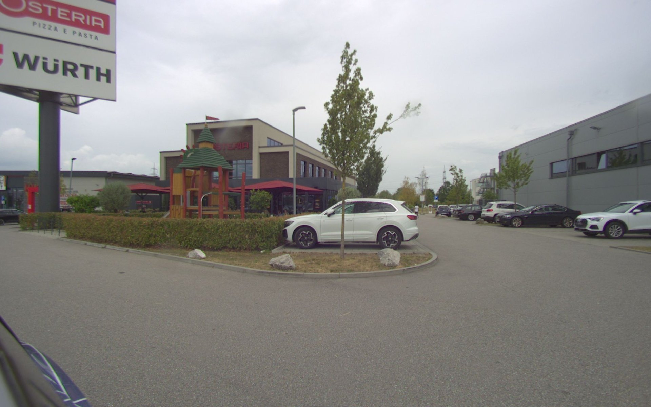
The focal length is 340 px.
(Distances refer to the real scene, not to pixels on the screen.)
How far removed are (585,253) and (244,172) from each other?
12.5 metres

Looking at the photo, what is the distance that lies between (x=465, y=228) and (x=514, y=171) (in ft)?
19.6

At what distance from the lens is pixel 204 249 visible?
37.5 ft

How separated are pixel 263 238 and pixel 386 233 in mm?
4117

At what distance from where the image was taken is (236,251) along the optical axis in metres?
11.2

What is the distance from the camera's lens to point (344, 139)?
8890 millimetres

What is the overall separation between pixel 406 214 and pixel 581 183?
1812 cm

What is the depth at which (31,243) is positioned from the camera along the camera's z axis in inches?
601

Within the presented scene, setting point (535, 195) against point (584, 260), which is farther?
point (535, 195)

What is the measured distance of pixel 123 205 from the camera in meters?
19.4

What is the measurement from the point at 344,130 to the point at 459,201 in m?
77.2

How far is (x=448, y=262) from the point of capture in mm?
8724

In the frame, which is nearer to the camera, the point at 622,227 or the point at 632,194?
the point at 622,227

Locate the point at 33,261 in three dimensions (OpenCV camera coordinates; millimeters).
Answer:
(-8280, 1655, 9766)

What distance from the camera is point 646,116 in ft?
56.1

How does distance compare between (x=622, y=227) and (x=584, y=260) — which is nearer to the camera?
(x=584, y=260)

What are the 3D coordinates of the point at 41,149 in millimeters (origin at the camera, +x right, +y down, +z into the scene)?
(-19659, -3641, 23801)

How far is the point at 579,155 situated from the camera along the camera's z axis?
22.5m

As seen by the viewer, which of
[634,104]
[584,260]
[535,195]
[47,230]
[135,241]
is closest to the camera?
[584,260]

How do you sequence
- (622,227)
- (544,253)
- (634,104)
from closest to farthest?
(544,253) < (622,227) < (634,104)

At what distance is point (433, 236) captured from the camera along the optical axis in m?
16.4

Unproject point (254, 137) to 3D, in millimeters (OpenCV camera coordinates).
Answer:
(-6178, -5861, 31664)

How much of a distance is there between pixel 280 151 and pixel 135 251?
20.9m
